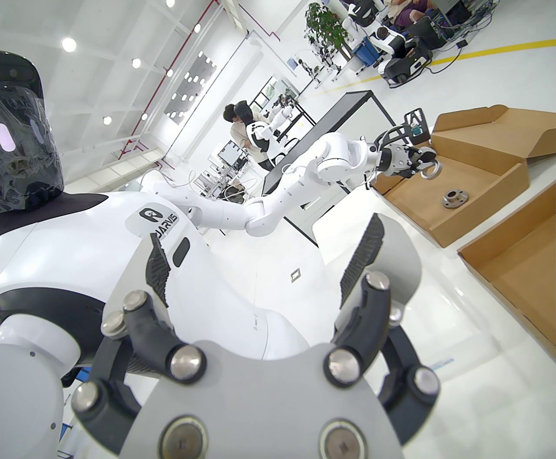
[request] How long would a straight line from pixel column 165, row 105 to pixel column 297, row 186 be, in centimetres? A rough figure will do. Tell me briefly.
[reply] The distance from pixel column 165, row 105 to pixel column 297, row 186 is 610 cm.
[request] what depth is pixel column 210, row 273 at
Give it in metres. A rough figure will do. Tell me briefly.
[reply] Pixel column 210, row 273 has a depth from the camera of 0.41 m.
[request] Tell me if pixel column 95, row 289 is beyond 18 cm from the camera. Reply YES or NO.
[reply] YES.
